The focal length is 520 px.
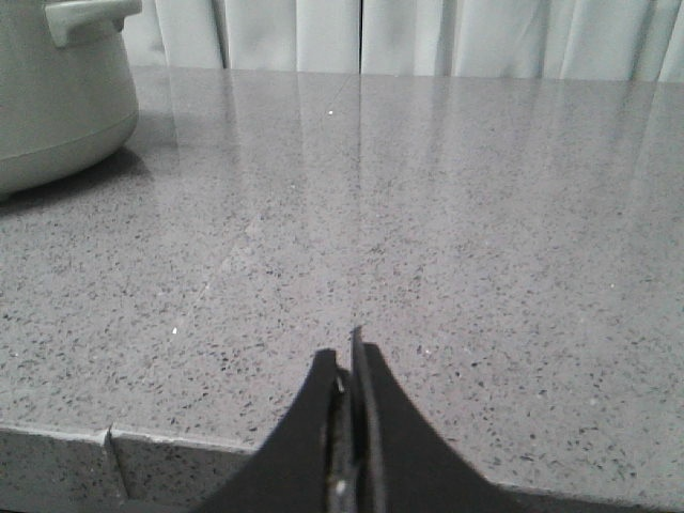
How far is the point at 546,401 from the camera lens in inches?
8.12

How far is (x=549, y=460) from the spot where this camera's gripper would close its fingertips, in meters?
0.105

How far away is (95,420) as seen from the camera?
199 mm

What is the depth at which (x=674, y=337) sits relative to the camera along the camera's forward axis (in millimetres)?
240

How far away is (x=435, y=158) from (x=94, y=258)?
0.274m

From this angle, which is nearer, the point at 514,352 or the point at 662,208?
the point at 514,352

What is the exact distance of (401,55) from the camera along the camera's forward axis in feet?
2.395

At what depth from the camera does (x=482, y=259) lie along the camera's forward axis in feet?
0.982

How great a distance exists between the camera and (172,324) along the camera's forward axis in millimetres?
248

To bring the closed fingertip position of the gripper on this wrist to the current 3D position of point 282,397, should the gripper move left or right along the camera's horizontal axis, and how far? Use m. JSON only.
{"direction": "left", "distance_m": 0.025}

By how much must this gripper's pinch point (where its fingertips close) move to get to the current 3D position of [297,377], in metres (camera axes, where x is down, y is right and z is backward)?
(0.023, -0.020, -0.101)

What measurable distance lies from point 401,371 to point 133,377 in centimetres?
11.1

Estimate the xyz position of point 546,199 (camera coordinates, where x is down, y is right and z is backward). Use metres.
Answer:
(-0.031, 0.146, -0.371)

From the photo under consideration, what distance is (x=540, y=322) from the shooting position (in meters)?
0.249

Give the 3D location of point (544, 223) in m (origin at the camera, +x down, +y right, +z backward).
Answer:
(-0.013, 0.132, -0.338)

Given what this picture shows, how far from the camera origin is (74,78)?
0.352 metres

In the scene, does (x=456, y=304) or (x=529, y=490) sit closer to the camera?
(x=529, y=490)

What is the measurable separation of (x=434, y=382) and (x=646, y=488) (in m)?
0.078

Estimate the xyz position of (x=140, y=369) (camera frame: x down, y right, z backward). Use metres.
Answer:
(0.053, -0.083, -0.223)

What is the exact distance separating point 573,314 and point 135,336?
206mm

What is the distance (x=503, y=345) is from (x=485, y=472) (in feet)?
0.226

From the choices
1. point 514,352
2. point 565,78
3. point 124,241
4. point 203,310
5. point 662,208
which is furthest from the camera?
point 565,78

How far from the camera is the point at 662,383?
0.704 feet

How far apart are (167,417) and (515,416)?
0.430 feet

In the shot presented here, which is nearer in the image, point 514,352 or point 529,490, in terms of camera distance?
point 529,490

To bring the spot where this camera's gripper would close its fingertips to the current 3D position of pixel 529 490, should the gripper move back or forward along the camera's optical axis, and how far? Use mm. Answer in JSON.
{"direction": "forward", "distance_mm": 57}

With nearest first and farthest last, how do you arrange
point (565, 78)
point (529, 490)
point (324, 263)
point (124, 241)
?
point (529, 490) → point (324, 263) → point (124, 241) → point (565, 78)
